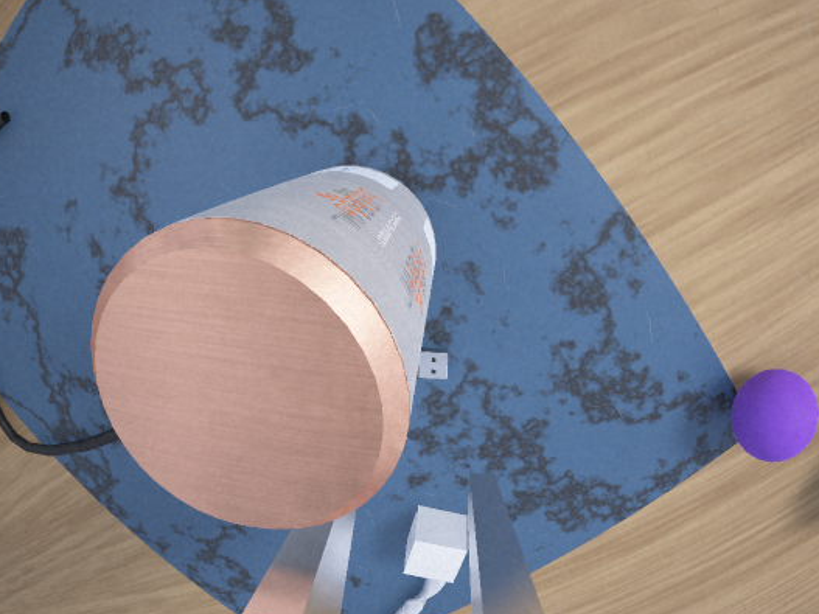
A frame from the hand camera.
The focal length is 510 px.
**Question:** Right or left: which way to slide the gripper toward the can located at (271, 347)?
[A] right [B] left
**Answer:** B

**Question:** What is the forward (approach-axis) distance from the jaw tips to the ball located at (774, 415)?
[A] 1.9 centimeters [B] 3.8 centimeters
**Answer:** B

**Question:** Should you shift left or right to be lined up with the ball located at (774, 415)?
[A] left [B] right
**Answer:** B

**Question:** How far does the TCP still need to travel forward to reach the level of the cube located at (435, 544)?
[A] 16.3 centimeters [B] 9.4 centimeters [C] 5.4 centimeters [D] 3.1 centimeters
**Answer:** C

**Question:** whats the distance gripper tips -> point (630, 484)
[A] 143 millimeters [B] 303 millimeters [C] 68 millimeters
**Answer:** A

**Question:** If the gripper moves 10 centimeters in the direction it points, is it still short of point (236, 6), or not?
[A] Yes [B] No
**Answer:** B

